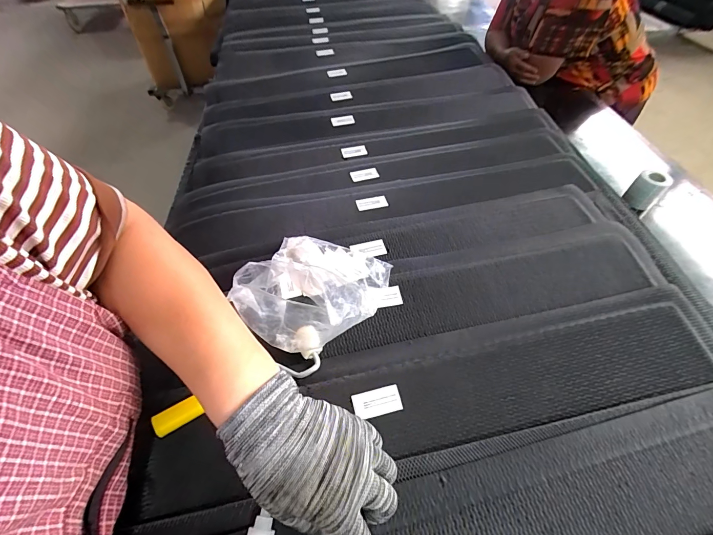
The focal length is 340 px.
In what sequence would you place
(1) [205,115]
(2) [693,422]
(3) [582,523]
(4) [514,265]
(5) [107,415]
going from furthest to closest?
(1) [205,115]
(4) [514,265]
(2) [693,422]
(3) [582,523]
(5) [107,415]

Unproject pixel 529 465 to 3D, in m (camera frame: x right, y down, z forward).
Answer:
(0.163, 0.187, 0.318)

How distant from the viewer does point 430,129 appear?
71.2 cm

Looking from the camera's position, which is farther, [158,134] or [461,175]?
[158,134]

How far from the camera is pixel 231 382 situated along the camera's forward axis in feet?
0.822

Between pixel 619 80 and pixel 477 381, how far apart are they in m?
1.063

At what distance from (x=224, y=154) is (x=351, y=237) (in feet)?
1.123

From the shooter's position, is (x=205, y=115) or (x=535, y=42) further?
(x=535, y=42)

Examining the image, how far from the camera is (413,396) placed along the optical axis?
0.360 metres

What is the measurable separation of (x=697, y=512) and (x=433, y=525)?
0.771 feet

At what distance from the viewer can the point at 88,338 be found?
0.248 m

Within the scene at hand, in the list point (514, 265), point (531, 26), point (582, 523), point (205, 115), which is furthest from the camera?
point (531, 26)

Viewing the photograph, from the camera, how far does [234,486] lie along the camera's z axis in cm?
31.2

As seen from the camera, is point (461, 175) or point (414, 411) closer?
point (414, 411)

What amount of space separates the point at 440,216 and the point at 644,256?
0.908 feet

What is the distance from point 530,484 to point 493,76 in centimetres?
81.9

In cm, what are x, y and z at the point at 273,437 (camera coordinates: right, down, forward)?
(-5.8, 11.9, 23.6)

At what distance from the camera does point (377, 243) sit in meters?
0.489

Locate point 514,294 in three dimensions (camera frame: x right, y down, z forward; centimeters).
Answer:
(20.2, 3.5, 43.1)

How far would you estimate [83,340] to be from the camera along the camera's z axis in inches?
9.61

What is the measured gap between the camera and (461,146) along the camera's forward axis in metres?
0.661

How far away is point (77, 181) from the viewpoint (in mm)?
263

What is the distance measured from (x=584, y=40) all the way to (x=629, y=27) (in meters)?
0.097
